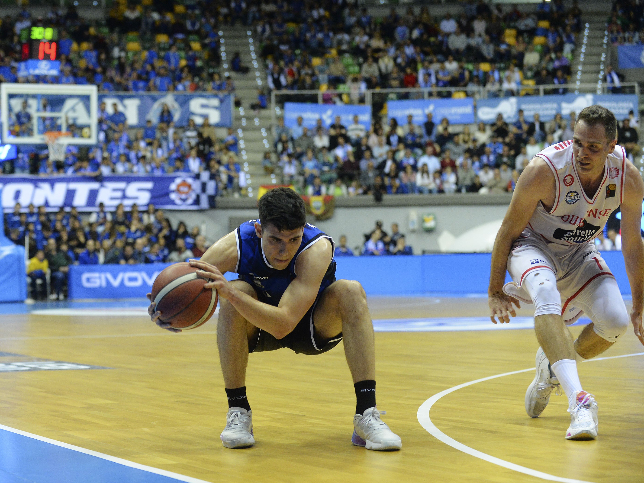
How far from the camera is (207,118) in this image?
23.0 metres

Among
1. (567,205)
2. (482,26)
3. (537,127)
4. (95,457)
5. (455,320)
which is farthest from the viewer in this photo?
(482,26)

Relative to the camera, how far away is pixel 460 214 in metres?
21.5

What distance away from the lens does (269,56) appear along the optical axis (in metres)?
25.8

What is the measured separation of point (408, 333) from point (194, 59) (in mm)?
17140

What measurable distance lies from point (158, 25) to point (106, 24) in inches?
67.9

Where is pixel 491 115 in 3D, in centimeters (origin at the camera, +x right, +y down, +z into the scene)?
(479, -356, 2293)

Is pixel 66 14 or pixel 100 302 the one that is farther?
pixel 66 14

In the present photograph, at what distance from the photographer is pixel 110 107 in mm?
22445

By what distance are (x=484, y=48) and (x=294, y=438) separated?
23.1 metres

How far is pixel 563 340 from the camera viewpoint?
4.25m

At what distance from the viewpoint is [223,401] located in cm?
539

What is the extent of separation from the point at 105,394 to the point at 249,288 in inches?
82.0

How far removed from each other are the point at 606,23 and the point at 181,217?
15.6m

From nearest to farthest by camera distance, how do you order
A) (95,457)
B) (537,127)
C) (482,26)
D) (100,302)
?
(95,457) → (100,302) → (537,127) → (482,26)

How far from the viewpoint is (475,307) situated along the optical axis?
578 inches

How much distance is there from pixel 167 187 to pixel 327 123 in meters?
4.96

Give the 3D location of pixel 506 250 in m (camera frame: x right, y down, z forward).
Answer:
(1.06, 0.05, 4.68)

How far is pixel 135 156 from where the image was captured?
2165 centimetres

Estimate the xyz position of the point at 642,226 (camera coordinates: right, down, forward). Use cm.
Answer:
(758, -36, 1920)

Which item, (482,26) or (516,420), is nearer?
(516,420)

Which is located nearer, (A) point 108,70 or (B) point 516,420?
(B) point 516,420

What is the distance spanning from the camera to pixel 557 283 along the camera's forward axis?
484cm
